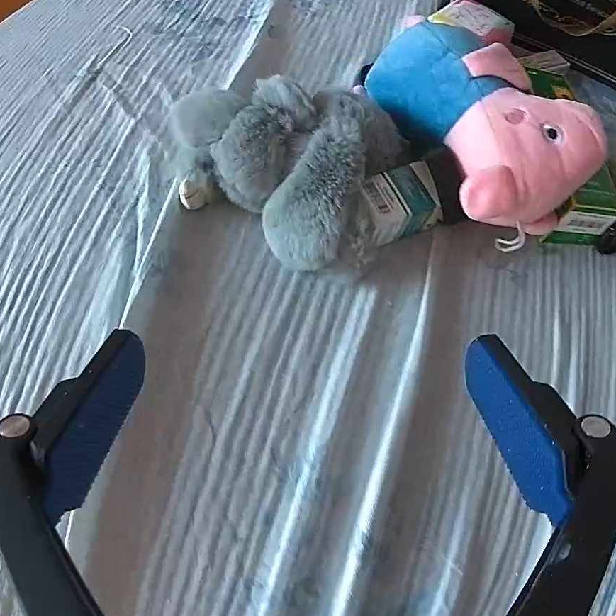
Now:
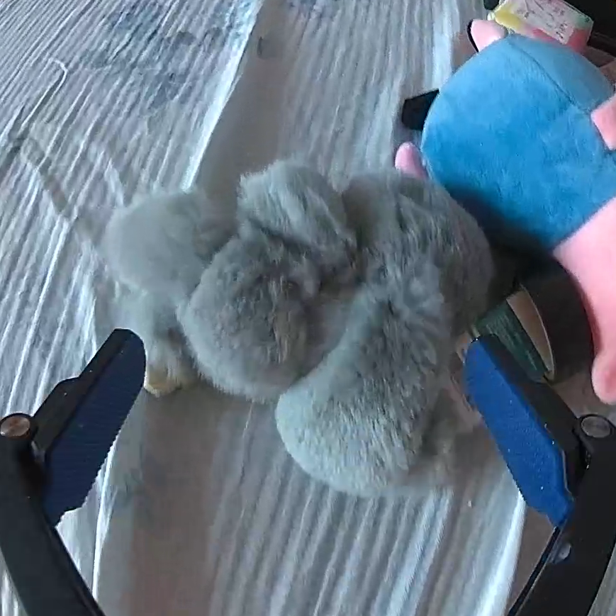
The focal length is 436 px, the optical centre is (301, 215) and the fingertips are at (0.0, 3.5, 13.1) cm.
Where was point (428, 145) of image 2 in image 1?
[369, 83]
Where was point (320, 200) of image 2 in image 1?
[298, 89]
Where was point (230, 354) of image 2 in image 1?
[241, 163]
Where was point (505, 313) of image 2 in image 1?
[408, 170]
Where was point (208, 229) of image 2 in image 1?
[235, 103]
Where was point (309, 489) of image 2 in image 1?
[279, 274]
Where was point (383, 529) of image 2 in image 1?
[327, 309]
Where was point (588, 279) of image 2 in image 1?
[457, 146]
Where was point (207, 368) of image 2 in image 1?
[225, 179]
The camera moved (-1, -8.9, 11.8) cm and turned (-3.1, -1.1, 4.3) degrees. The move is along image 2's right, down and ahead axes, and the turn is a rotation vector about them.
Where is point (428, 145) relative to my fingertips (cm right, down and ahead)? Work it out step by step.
Match in image 1: (369, 83)
Lens distortion: small
Without the rotation = (369, 83) rotated by (3.1, 1.1, -4.3) degrees = (368, 51)
Disparity in y = 51 - 145 = -94 px
Pixels from centre = 51 - 215 = -164 px
Depth = (focal length * move down - pixels from centre * move ahead) / disparity = (436 * (-8.9) - (-164) * 11.8) / (-94) = (-3880.4 - (-1935.2)) / (-94) = -1945.2 / (-94) = 20.7 cm
Right of the camera: about 6.3 cm
Down from the camera: about -3.4 cm
Offset = (right, down, depth) - fingertips = (6.3, -3.4, 20.7) - (0.0, 3.5, 13.1) = (6.3, -6.9, 7.6) cm
Between the fingers? no
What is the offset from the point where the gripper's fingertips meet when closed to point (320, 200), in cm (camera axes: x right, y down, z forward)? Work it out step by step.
Match in image 1: (298, 89)
Lens distortion: small
Without the rotation = (298, 89) rotated by (3.1, 1.1, -4.3) degrees = (296, 63)
Disparity in y = 63 - 200 = -137 px
Pixels from centre = 63 - 215 = -152 px
Depth = (focal length * move down - pixels from centre * move ahead) / disparity = (436 * (-8.9) - (-152) * 11.8) / (-137) = (-3880.4 - (-1793.6)) / (-137) = -2086.8 / (-137) = 15.2 cm
Right of the camera = (x - centre x) * depth / focal length = (320 - 301) * 15.2 / 436 = 0.7 cm
Down from the camera = (y - centre y) * depth / focal length = (200 - 215) * 15.2 / 436 = -0.5 cm
Offset = (right, down, depth) - fingertips = (0.7, -0.5, 15.2) - (0.0, 3.5, 13.1) = (0.7, -4.0, 2.1) cm
Between the fingers? no
